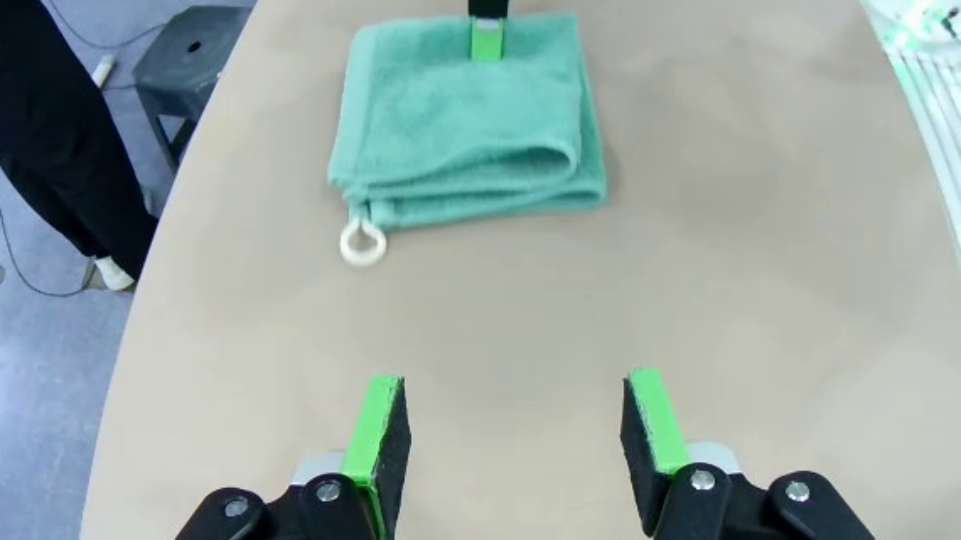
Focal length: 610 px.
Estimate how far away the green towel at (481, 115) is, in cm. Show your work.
Actual size ≈ 17.8 cm
Edges: (338, 130), (593, 104)
Size in pixels = √((593 − 338)² + (130 − 104)²) = 256 px
Depth = focal length × actual size / size in pixels = 610 × 17.8 / 256 = 42.4 cm
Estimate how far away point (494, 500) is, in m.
0.309
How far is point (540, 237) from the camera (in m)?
0.390
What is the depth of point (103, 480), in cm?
30.5
